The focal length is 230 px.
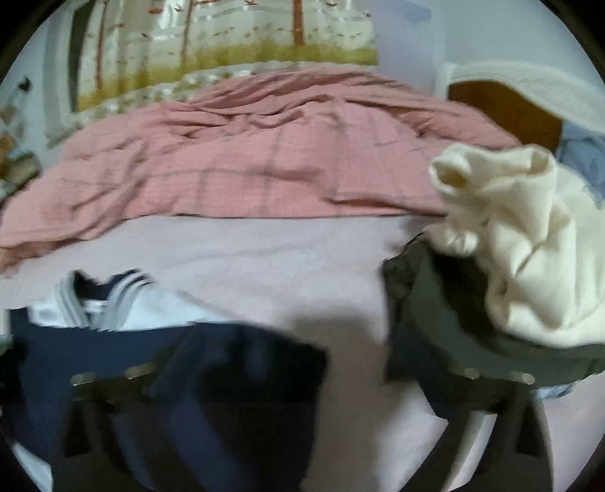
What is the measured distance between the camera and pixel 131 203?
14.89 inches

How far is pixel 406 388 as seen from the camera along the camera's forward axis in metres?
0.165

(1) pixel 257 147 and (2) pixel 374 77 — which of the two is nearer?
(1) pixel 257 147

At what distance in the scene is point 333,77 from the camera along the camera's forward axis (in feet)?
1.465

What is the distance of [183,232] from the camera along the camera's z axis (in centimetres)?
34.5

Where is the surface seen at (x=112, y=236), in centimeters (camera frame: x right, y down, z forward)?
(-38.2, -3.7, 34.9)

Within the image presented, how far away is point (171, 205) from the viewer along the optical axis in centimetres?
37.3

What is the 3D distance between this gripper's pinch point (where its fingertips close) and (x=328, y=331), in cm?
9.8

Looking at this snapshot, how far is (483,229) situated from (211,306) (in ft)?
0.844

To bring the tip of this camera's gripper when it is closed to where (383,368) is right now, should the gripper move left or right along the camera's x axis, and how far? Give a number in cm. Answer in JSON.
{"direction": "right", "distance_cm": 7.2}

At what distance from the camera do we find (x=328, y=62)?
675 millimetres

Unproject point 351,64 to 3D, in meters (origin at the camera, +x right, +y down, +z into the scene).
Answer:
(0.193, -0.746, 0.669)

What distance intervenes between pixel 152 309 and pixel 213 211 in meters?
0.202

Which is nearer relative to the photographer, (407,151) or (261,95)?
(407,151)

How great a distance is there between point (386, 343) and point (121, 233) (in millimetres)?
481

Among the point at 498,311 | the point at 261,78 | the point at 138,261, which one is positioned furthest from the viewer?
the point at 261,78

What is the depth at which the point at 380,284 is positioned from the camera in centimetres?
25.9

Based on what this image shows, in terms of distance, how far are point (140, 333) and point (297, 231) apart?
24.3 centimetres

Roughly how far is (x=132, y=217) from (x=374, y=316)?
0.479m

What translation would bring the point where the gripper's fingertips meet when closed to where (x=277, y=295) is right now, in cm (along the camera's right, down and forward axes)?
(-2.9, 0.7, 12.1)

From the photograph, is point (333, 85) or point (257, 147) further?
point (333, 85)

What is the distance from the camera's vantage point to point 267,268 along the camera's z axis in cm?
27.9

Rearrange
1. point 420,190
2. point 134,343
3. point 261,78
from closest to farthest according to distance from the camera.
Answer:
point 134,343
point 420,190
point 261,78

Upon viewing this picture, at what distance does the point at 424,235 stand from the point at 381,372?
144mm

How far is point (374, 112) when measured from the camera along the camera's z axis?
385mm

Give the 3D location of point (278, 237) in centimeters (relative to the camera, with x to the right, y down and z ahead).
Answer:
(-3.4, -2.5, 32.5)

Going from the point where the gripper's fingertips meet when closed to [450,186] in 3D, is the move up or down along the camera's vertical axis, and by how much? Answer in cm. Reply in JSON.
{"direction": "up", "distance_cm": 8.5}
